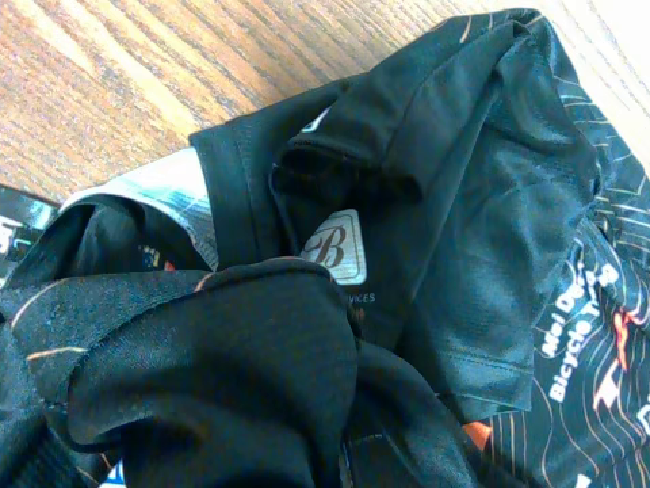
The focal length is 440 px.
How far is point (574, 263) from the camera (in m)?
0.230
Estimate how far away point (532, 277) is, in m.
0.211
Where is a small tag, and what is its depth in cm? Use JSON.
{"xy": [335, 244], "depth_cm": 17.9}
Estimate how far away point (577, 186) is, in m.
0.215
